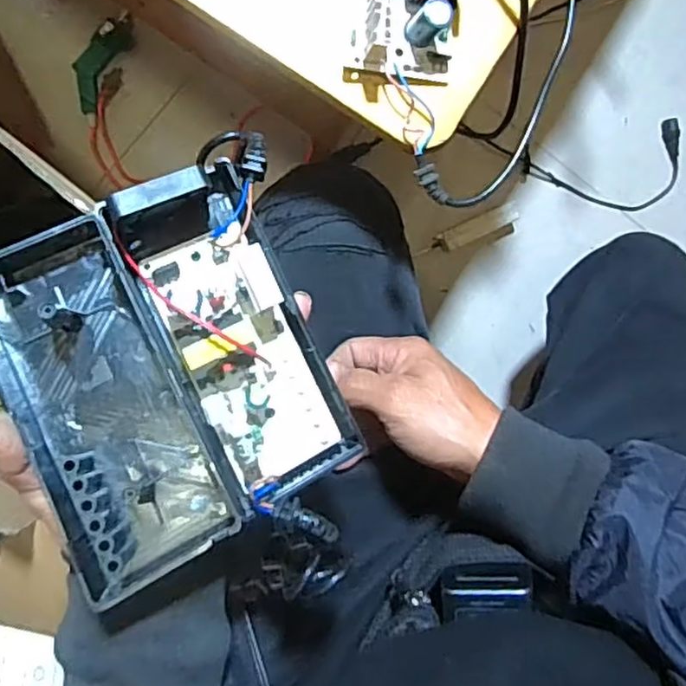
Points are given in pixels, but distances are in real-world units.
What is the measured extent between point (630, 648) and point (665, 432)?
210 millimetres

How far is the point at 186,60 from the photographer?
2.883 ft

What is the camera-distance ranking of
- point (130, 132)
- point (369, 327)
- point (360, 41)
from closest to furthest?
point (360, 41) → point (369, 327) → point (130, 132)

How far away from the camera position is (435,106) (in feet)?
1.243

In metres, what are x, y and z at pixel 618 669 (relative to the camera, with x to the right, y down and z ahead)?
(0.150, 0.172, 0.375)

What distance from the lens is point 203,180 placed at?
327 millimetres

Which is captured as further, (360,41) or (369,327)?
(369,327)

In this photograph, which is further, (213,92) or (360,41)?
(213,92)

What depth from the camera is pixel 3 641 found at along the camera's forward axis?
1.835ft

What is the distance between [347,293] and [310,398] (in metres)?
0.113

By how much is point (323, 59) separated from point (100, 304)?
0.623 ft

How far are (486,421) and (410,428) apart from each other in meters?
0.047

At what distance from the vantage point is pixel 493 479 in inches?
15.71

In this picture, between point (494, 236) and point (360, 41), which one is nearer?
point (360, 41)

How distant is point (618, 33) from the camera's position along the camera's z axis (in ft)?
3.034

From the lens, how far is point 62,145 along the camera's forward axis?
921mm

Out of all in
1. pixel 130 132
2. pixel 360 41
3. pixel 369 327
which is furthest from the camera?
pixel 130 132

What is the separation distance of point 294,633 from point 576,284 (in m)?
0.439

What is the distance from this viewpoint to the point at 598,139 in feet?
3.088

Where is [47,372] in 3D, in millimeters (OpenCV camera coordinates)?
(-153, 11, 358)

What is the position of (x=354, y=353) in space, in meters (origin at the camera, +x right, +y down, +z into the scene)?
(0.009, 0.004, 0.460)

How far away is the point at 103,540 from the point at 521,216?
77.5 centimetres

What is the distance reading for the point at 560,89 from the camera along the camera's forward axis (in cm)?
93.0
